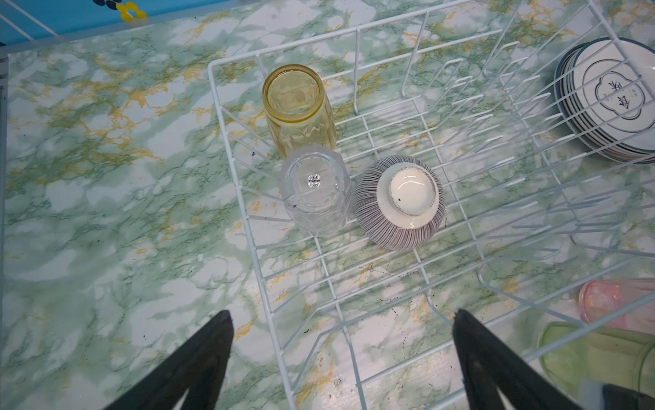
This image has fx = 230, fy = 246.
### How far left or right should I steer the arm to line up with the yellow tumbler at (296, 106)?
Approximately 4.2 cm to the left.

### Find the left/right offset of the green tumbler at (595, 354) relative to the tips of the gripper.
Just about 24.2 cm to the right.

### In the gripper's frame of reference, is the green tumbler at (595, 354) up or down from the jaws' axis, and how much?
It's 14.2 cm down in the gripper's frame.

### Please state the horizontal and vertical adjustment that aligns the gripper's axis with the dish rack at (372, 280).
Go 4.3 cm to the right and 14.5 cm down.

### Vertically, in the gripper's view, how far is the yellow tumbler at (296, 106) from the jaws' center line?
5.5 cm up in the wrist view.

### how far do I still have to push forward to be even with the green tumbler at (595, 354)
Something like 6.5 cm.

